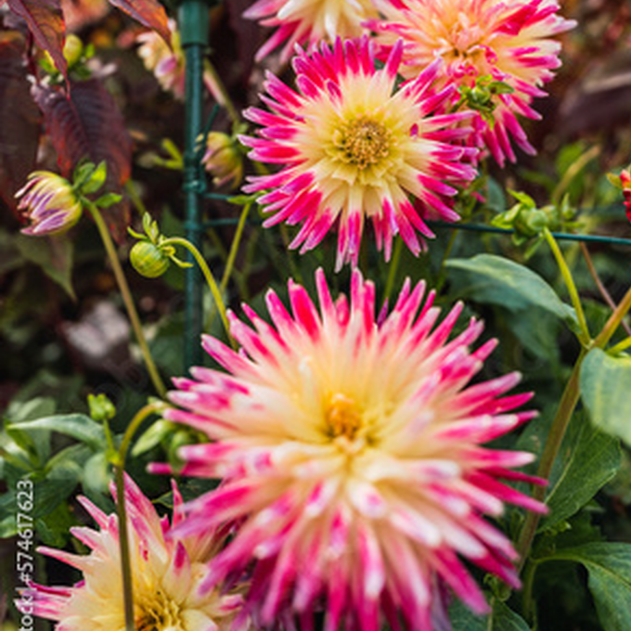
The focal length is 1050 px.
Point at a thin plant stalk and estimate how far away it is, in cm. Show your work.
Location: (129, 300)
Opposite edges: (92, 204), (163, 397)
Span in the image = √((163 − 92)² + (397 − 204)²) = 206 px
Real span ≈ 8.9 cm
Distance = focal length × real span / span in the image = 1050 × 8.9 / 206 = 45.4 cm
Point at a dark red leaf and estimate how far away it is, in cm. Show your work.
Location: (87, 135)
Opposite edges: (57, 87), (122, 230)
Span in the image = √((122 − 57)² + (230 − 87)²) = 157 px
Real span ≈ 7.4 cm
Distance = focal length × real span / span in the image = 1050 × 7.4 / 157 = 49.5 cm
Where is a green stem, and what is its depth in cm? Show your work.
Location: (551, 452)
Opposite edges: (521, 567), (586, 348)
Span in the image = √((586 − 521)² + (567 − 348)²) = 228 px
Real span ≈ 8.8 cm
Distance = focal length × real span / span in the image = 1050 × 8.8 / 228 = 40.5 cm
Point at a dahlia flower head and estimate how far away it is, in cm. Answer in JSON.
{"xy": [356, 467], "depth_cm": 33.9}
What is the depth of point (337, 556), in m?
0.320
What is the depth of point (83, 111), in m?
0.503
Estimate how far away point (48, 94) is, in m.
0.506
